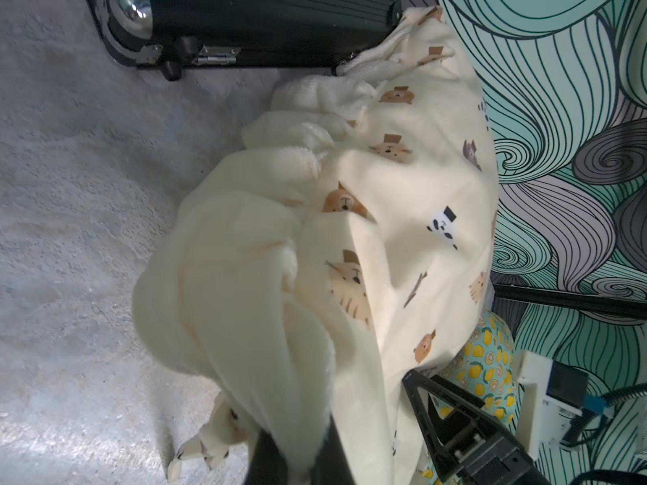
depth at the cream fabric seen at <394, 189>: 0.180m
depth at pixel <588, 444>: 0.652m
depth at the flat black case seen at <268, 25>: 0.190m
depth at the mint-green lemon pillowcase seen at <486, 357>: 0.474m
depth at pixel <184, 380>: 0.212m
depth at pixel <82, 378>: 0.165m
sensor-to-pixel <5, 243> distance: 0.137m
